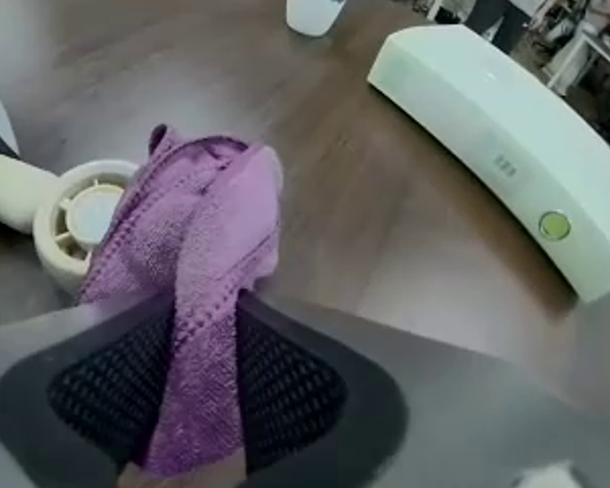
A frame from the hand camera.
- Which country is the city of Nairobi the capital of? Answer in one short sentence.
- Nairobi is the capital of Kenya.
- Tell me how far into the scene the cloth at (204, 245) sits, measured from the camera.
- about 4.1 inches
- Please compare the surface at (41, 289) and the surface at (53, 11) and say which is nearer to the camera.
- the surface at (41, 289)
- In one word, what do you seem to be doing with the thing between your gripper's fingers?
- Holding
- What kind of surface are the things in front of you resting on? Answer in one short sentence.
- They are on a brown surface that looks like wood.
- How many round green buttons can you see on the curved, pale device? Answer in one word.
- One
